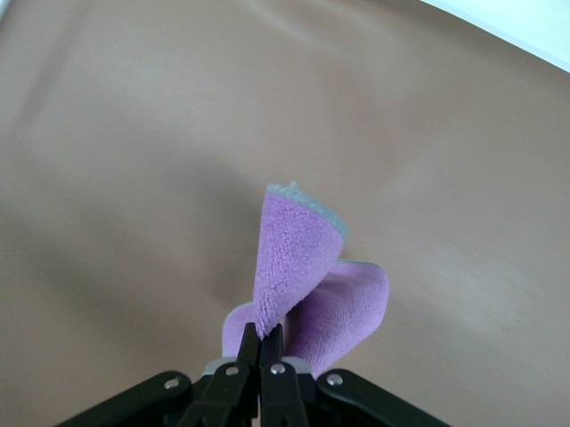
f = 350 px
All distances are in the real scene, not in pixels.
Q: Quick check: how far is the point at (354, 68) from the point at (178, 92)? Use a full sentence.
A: In the real scene, the point at (354, 68) and the point at (178, 92) are separated by 24.0 cm, point to point.
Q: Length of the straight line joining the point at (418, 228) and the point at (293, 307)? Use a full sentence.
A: From the point at (418, 228) to the point at (293, 307) it is 27.8 cm.
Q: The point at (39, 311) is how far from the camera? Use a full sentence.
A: The distance from the camera to the point at (39, 311) is 50.0 cm.
